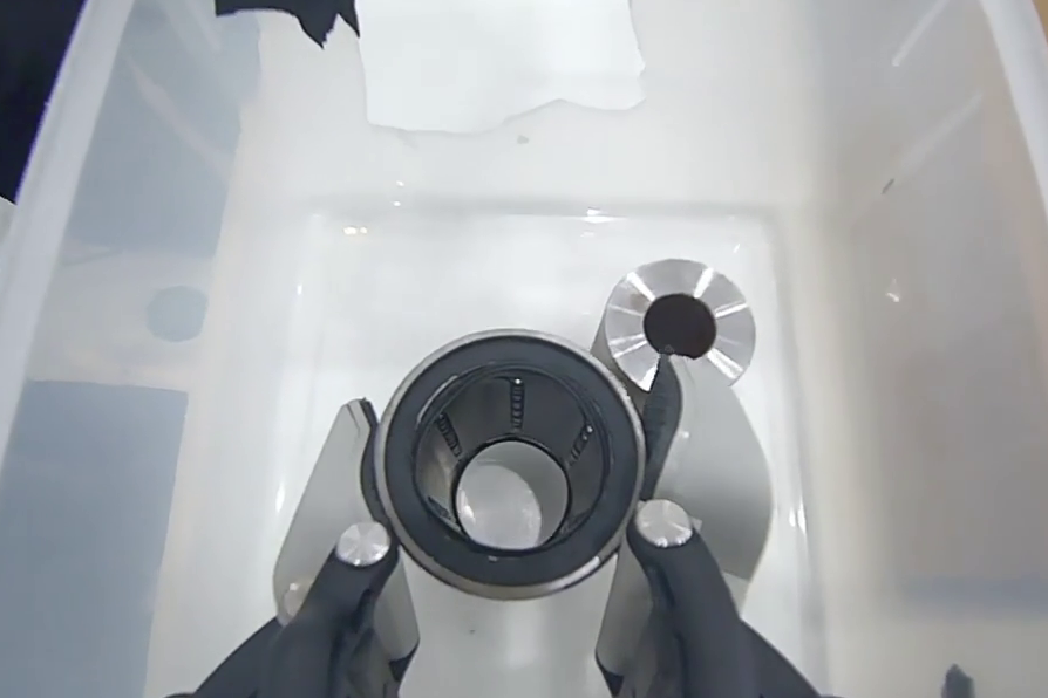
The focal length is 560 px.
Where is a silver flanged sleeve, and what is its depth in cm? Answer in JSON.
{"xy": [681, 328], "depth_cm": 14.0}
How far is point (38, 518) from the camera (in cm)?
9.4
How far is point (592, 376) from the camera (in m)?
0.112
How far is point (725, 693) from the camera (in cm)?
6.6
